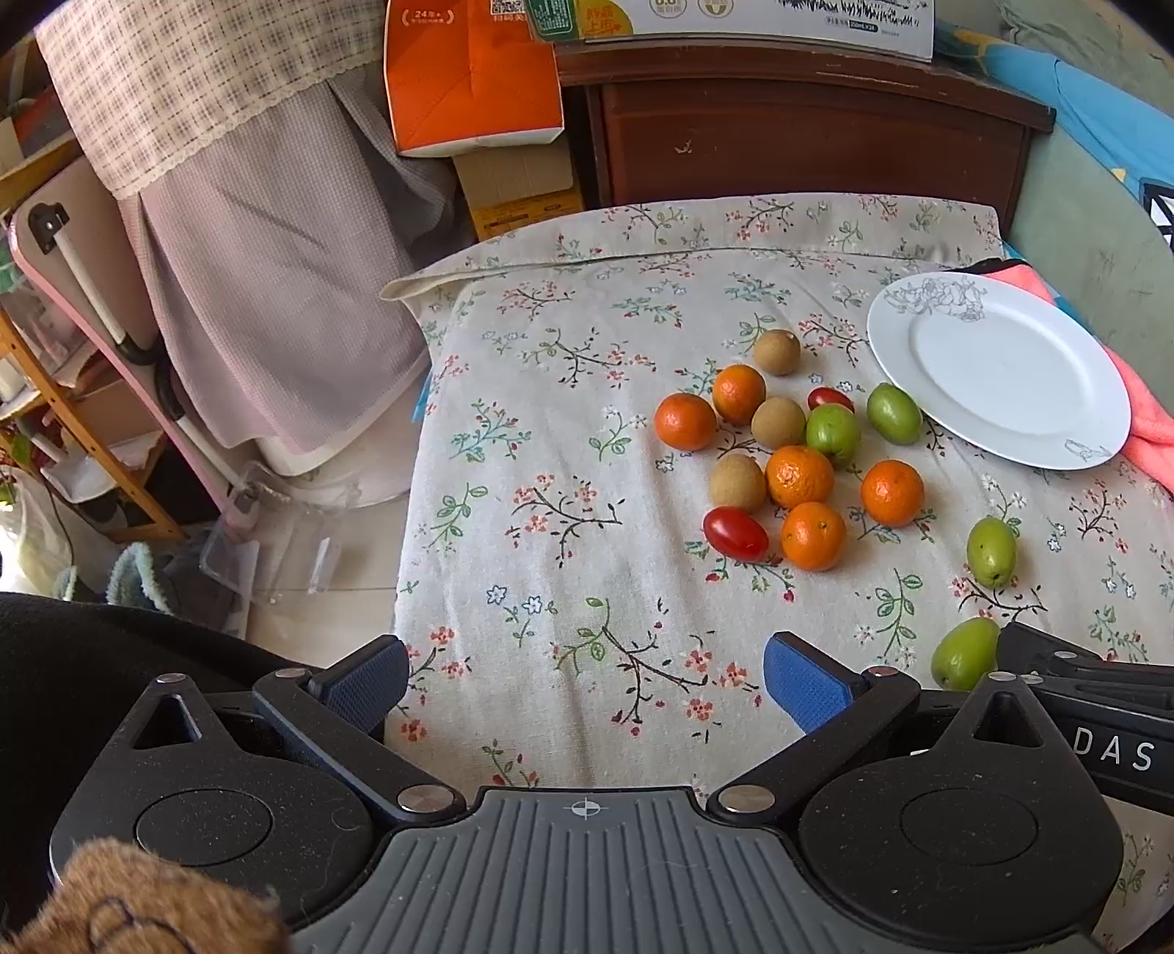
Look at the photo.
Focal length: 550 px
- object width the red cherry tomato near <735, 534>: 2 cm.
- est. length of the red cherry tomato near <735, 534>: 3 cm.
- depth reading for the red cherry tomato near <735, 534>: 23 cm.
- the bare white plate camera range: 29 cm.
